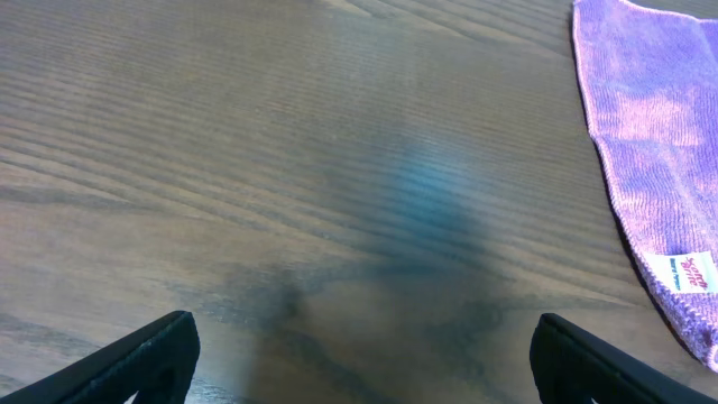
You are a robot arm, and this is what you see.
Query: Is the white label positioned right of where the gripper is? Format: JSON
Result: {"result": true}
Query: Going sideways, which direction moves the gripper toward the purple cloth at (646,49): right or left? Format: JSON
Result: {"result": "right"}
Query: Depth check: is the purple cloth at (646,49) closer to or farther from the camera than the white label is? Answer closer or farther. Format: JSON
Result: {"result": "farther"}
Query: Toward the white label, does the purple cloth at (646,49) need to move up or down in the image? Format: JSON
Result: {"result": "down"}
